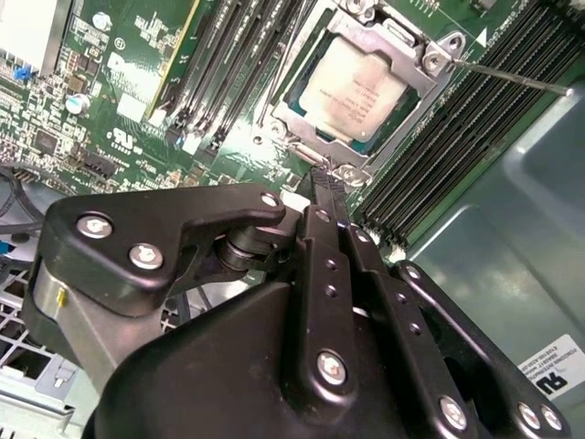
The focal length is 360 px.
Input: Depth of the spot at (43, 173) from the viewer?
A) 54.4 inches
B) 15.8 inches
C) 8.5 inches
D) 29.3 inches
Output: C
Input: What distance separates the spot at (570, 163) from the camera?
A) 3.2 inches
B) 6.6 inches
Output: B
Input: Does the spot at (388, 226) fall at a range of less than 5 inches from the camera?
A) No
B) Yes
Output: A
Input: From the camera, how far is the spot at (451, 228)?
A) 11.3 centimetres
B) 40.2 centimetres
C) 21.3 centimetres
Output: C
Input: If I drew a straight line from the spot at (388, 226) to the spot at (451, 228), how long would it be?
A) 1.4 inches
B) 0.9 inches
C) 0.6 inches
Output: A
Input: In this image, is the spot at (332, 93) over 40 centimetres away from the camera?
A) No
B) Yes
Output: A
